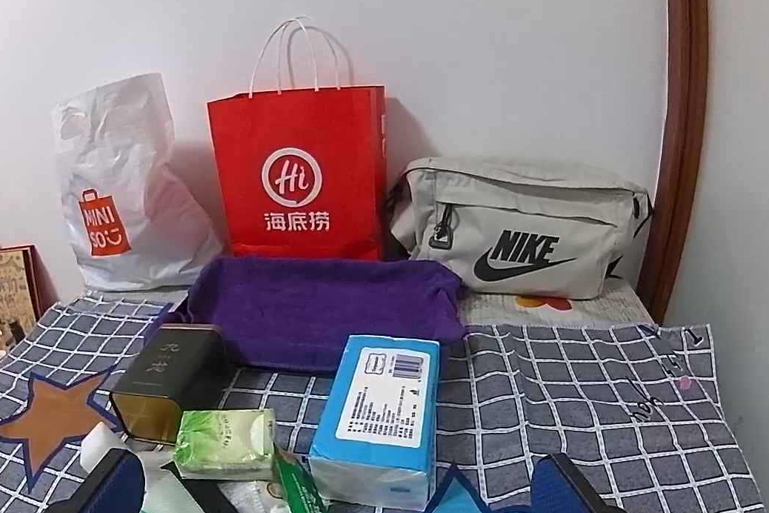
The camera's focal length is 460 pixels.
Which horizontal direction in the image must a gripper holding the blue tissue pack at column 372, row 452 go to deliver it to the Nike pouch at column 541, row 227, right or left?
Right.
With zero at the image's left edge, would a horizontal ruler reading at the blue tissue pack at column 372, row 452 exceed one at the Nike pouch at column 541, row 227?
No.
At a constant speed, which of the Nike pouch at column 541, row 227 or the blue tissue pack at column 372, row 452 would the camera reach sooner if heading straight for it?
The blue tissue pack.
Suppose the Nike pouch at column 541, row 227 were placed in the blue tissue pack at column 372, row 452's spot. Would it appear larger in the camera image than it does now?
Yes.
